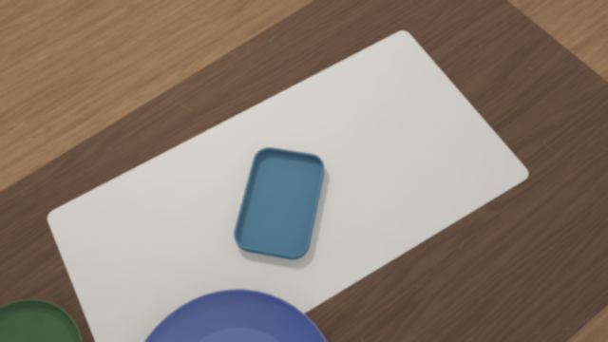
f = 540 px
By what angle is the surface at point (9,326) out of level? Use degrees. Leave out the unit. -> 0
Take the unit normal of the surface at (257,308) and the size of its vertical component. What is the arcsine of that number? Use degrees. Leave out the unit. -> 57
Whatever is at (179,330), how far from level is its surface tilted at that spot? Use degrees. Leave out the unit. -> 32
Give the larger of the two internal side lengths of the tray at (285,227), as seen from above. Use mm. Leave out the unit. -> 125
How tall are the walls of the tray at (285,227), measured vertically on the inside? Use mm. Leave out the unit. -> 10
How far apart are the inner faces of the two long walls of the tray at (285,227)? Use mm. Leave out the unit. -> 82
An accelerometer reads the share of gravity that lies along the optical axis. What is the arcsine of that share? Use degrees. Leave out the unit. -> 65
